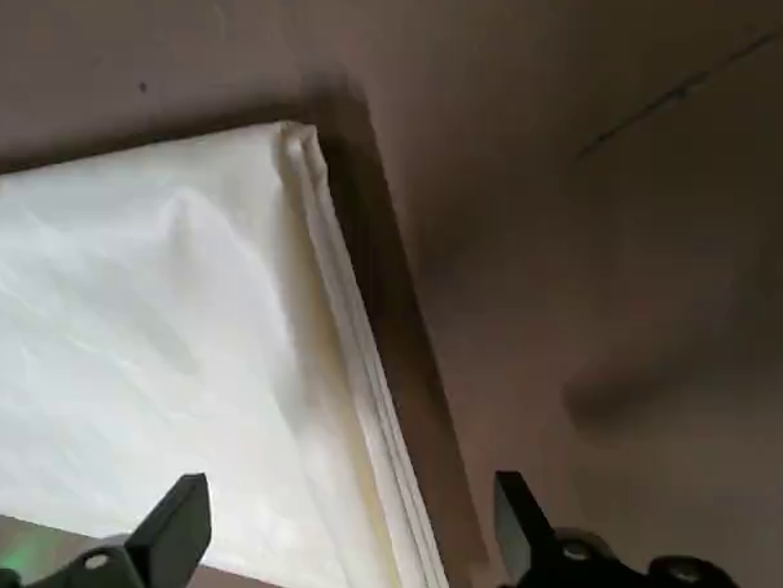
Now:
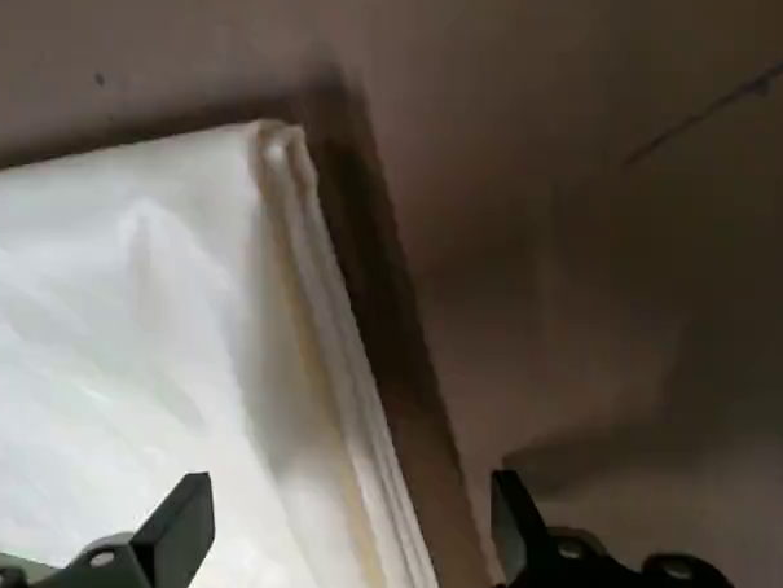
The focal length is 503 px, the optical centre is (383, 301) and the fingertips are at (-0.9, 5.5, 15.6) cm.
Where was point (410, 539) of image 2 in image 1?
[408, 489]
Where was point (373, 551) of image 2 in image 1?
[377, 500]
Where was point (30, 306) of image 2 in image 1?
[74, 283]
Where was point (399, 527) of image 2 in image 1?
[398, 480]
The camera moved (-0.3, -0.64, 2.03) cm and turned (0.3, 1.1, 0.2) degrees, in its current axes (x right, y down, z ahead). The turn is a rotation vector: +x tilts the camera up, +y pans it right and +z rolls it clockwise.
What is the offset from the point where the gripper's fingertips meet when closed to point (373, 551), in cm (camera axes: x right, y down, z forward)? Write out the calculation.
Match in image 1: (377, 500)
Lens distortion: small
Without the rotation = (377, 500) rotated by (-0.3, -1.1, -0.2) degrees = (368, 503)
Parallax in y = 503 - 551 = -48 px
Pixels from centre = 503 - 301 = 202 px
Depth = (focal length * move down - pixels from centre * move ahead) / parallax = (503 * (-0.64) - 202 * 2.03) / (-48) = (-321.92 - 410.06) / (-48) = -731.98 / (-48) = 15.2 cm
Right of the camera = (x - centre x) * depth / focal length = (373 - 383) * 15.2 / 503 = -0.3 cm
Down from the camera = (y - centre y) * depth / focal length = (551 - 301) * 15.2 / 503 = 7.6 cm
From the fingertips = (right, down, depth) - fingertips = (-0.3, 7.6, 15.2) - (-0.9, 5.5, 15.6) = (0.6, 2.1, -0.4) cm
Between the fingers? no
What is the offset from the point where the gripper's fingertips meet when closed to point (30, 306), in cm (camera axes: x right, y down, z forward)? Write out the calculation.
Match in image 1: (74, 283)
Lens distortion: small
Without the rotation = (74, 283) rotated by (-0.3, -1.1, -0.2) degrees = (61, 287)
Parallax in x = 61 - 30 = 31 px
Pixels from centre = 61 - 383 = -322 px
Depth = (focal length * move right - pixels from centre * move ahead) / parallax = (503 * (-0.3) - (-322) * 2.03) / 31 = (-150.9 - (-653.66)) / 31 = 502.76 / 31 = 16.2 cm
Right of the camera = (x - centre x) * depth / focal length = (30 - 383) * 16.2 / 503 = -11.4 cm
Down from the camera = (y - centre y) * depth / focal length = (306 - 301) * 16.2 / 503 = 0.2 cm
From the fingertips = (right, down, depth) - fingertips = (-11.4, 0.2, 16.2) - (-0.9, 5.5, 15.6) = (-10.5, -5.3, 0.6) cm
Between the fingers? no
